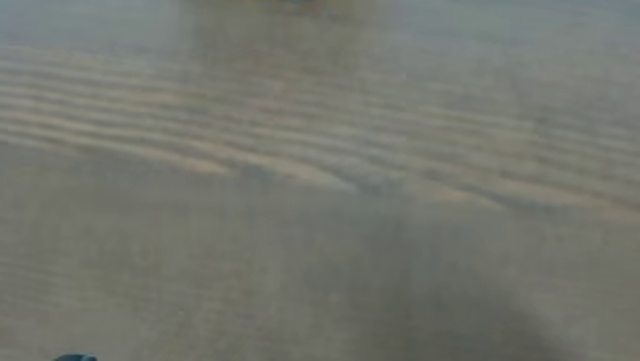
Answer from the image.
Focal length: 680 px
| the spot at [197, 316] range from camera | 28.4 centimeters |
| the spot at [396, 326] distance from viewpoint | 27.9 centimeters |
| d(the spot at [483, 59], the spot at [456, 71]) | 2.3 centimeters |
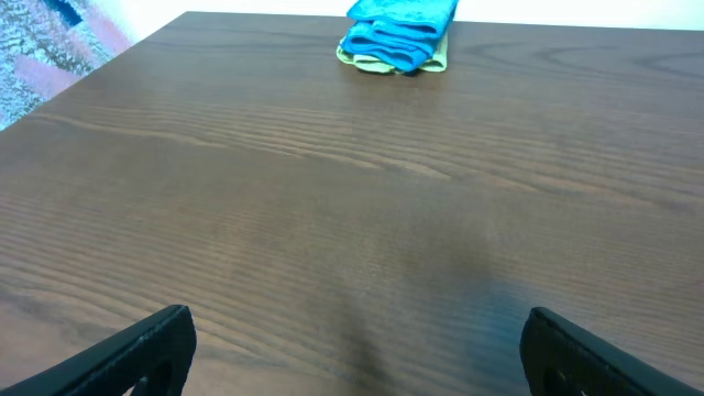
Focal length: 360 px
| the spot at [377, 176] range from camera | 31.9 centimeters |
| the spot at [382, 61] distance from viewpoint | 42.7 centimeters |
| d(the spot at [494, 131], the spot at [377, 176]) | 13.0 centimeters |
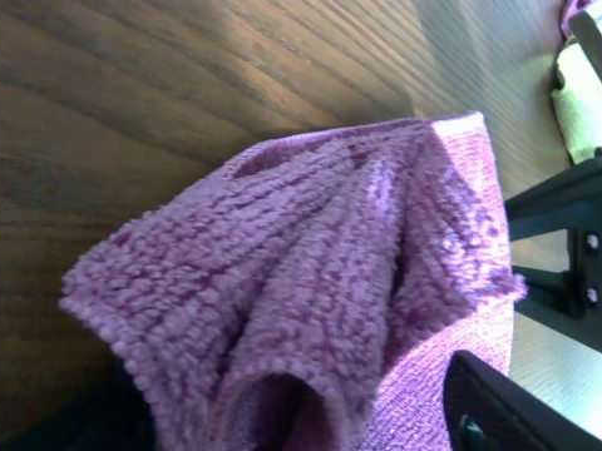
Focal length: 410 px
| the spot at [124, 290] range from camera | 6.9 centimeters |
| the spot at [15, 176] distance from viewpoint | 8.4 centimeters |
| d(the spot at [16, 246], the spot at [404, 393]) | 10.5 centimeters |
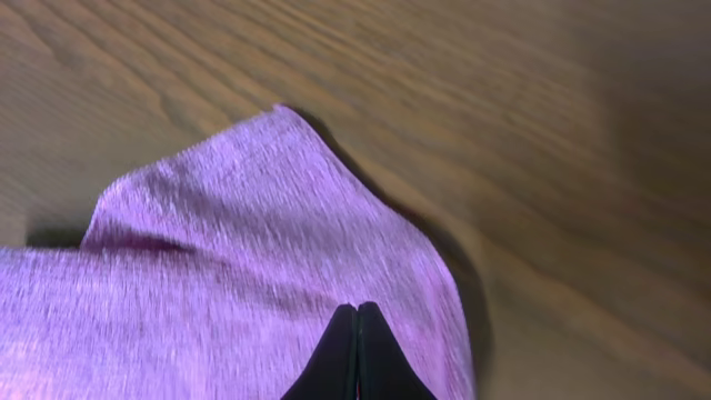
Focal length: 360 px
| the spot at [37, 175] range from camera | 21.6 centimeters |
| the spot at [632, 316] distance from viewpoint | 17.3 centimeters |
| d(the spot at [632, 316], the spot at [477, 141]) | 11.3 centimeters |
